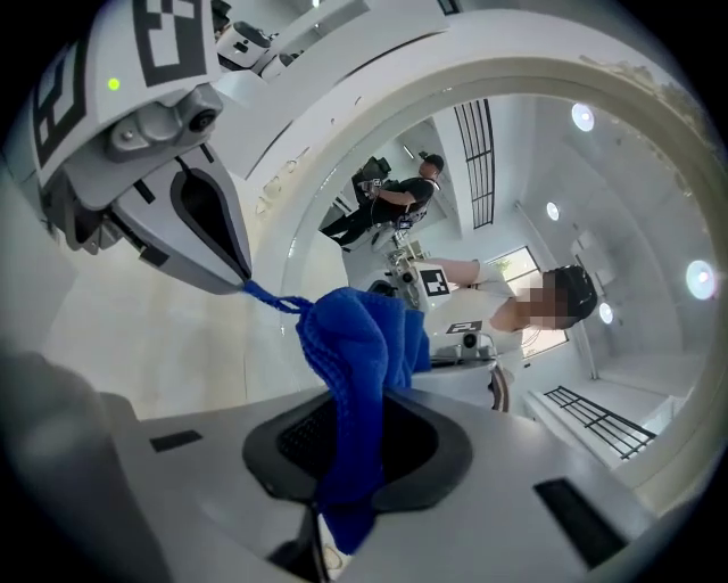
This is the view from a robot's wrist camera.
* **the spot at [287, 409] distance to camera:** 2.6 inches.
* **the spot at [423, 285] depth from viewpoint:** 11.2 inches.
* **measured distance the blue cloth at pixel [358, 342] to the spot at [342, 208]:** 60.0 inches.
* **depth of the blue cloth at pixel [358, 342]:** 3.5 inches.
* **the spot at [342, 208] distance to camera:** 54.8 inches.
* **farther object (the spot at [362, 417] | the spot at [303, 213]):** The spot at [303, 213].
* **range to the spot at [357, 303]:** 3.8 inches.
